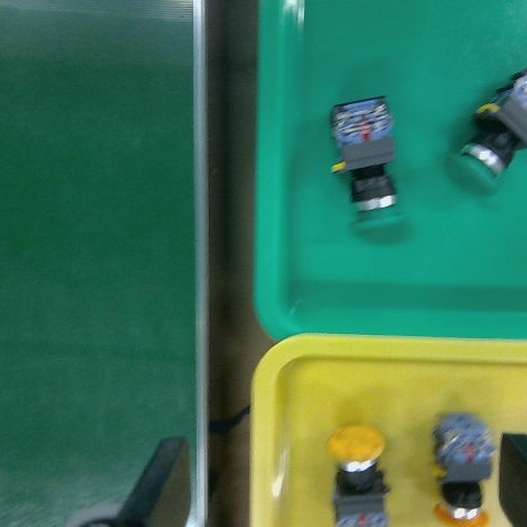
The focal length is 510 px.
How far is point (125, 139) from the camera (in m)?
0.258
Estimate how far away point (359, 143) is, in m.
0.304
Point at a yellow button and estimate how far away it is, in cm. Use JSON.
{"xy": [357, 444], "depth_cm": 34.7}
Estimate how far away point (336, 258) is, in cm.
34.6
